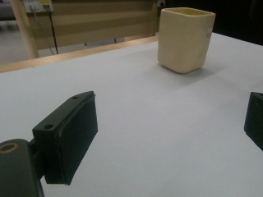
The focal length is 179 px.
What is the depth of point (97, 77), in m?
0.327
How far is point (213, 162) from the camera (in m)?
0.189
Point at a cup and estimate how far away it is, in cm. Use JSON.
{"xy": [185, 38], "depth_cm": 31.0}
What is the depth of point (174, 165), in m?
0.184
